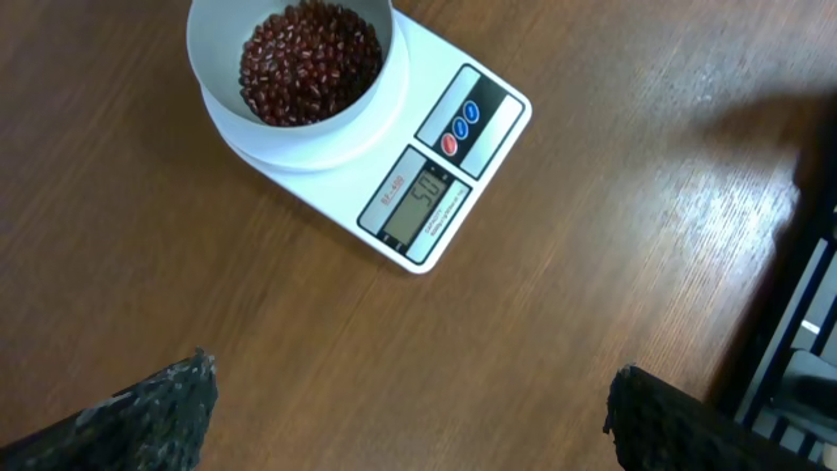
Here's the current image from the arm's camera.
Input: So how far away from us is the scale at (396, 181) in this picture (centimeters)?
Output: Approx. 29.9cm
Input: Along the direction of approach, how far does the grey LCD display at (428, 189) lie ahead of the tips (centimeters)?
Output: Approx. 21.4cm
Input: is it lined up with the grey LCD display at (428, 189) within 1cm or not
Write 1 for yes and 0 for no.
Output: 0
Input: left or right of the jaws: the scale at (396, 181)
Output: Left
